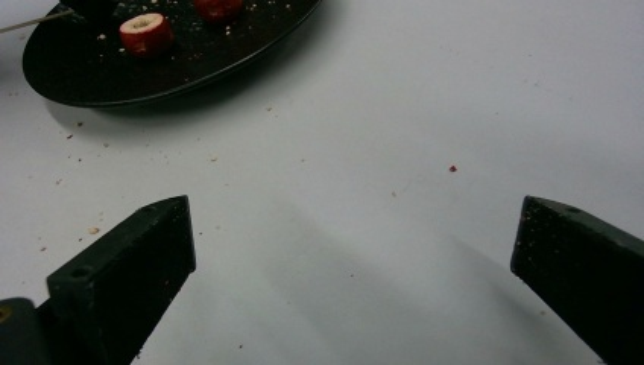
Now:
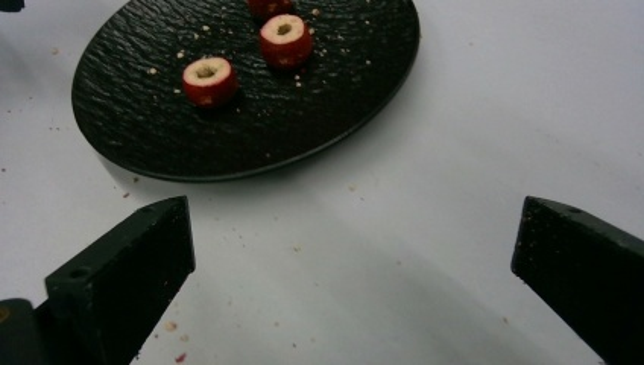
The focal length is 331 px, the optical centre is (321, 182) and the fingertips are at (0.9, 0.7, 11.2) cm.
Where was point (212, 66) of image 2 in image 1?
[147, 19]
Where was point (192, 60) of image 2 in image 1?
[130, 17]
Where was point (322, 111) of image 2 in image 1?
[243, 47]
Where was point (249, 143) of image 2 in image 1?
[176, 77]
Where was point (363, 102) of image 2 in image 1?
[280, 28]
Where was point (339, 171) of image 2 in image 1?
[260, 97]
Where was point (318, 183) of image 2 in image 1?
[239, 108]
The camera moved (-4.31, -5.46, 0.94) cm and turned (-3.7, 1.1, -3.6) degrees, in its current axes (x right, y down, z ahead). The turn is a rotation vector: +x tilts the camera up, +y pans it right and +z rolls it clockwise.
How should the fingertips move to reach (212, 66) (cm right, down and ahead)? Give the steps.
Match in image 1: (147, 19)
Lens distortion: small
With the camera's turn undone = (147, 19) rotated by (3.7, -1.1, 3.6) degrees = (144, -22)
Shift in y = -22 - 66 = -88 px
Pixels from centre = -22 - 182 = -204 px
Depth = (focal length * move down - pixels from centre * move ahead) / shift = (331 * (-5.46) - (-204) * 0.94) / (-88) = (-1807.26 - (-191.76)) / (-88) = -1615.5 / (-88) = 18.4 cm
Right of the camera = (x - centre x) * depth / focal length = (212 - 321) * 18.4 / 331 = -6.1 cm
Down from the camera = (y - centre y) * depth / focal length = (66 - 182) * 18.4 / 331 = -6.4 cm
From the fingertips = (right, down, depth) - fingertips = (-6.1, -6.4, 18.4) - (0.9, 0.7, 11.2) = (-7.0, -7.1, 7.2) cm
Between the fingers? no
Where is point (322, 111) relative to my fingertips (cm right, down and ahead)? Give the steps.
Match in image 1: (243, 47)
Lens distortion: small
With the camera's turn undone = (243, 47) rotated by (3.7, -1.1, 3.6) degrees = (243, 16)
Shift in y = 16 - 111 = -95 px
Pixels from centre = 16 - 182 = -166 px
Depth = (focal length * move down - pixels from centre * move ahead) / shift = (331 * (-5.46) - (-166) * 0.94) / (-95) = (-1807.26 - (-156.04)) / (-95) = -1651.22 / (-95) = 17.4 cm
Right of the camera = (x - centre x) * depth / focal length = (322 - 321) * 17.4 / 331 = 0.1 cm
Down from the camera = (y - centre y) * depth / focal length = (111 - 182) * 17.4 / 331 = -3.7 cm
From the fingertips = (right, down, depth) - fingertips = (0.1, -3.7, 17.4) - (0.9, 0.7, 11.2) = (-0.8, -4.4, 6.2) cm
Between the fingers? no
